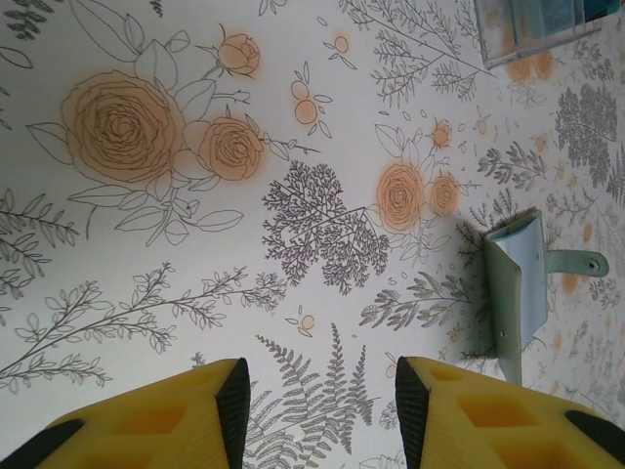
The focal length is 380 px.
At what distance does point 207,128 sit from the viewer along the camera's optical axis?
6.07 inches

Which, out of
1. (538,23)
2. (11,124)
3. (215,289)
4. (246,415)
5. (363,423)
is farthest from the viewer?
(538,23)

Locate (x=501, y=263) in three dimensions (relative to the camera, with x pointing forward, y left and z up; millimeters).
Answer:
(244, -120, -18)

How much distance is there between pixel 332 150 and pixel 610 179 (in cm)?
39.8

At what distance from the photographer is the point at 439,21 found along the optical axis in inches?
9.22

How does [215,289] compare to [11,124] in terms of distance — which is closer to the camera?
[11,124]

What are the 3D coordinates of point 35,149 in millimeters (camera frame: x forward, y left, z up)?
(122, 91, 28)

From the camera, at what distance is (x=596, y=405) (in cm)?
44.1

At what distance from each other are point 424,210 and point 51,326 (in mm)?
197

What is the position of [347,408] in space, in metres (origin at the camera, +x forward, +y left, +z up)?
(0.209, -0.017, -0.096)

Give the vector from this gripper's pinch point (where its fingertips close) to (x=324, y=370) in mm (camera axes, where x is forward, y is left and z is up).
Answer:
(104, -3, -36)

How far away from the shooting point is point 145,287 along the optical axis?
144 mm

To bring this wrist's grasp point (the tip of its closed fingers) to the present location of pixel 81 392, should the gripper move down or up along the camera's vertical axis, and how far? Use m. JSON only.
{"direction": "down", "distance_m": 0.021}

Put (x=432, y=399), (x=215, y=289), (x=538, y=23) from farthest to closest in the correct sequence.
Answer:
1. (x=538, y=23)
2. (x=215, y=289)
3. (x=432, y=399)

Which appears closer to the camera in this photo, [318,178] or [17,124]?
[17,124]

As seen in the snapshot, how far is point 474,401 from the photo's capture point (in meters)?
0.07

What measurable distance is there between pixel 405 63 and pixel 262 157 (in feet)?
0.37

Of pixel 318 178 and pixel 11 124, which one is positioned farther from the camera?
pixel 318 178

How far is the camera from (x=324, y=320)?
196 mm

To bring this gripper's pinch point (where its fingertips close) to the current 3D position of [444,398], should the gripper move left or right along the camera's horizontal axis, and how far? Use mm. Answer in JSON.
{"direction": "right", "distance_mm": 21}

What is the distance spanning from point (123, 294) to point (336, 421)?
0.432 feet

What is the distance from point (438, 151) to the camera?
0.24 m

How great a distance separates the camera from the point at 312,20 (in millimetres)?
180

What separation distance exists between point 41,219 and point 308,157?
11.0 centimetres

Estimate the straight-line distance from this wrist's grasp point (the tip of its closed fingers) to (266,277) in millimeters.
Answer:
86

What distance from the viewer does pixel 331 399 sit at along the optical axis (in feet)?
0.66

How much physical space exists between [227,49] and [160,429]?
0.14 metres
